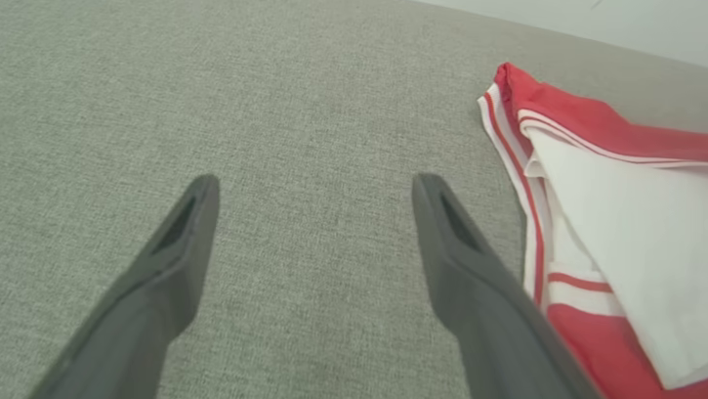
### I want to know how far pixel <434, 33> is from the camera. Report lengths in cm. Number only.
37.1

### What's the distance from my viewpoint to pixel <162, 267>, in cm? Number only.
7.9

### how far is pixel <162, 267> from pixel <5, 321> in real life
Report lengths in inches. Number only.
4.8

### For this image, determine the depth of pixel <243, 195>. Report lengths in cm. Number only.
20.8

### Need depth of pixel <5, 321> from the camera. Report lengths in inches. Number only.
6.1

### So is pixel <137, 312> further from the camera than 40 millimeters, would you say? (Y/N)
Y.

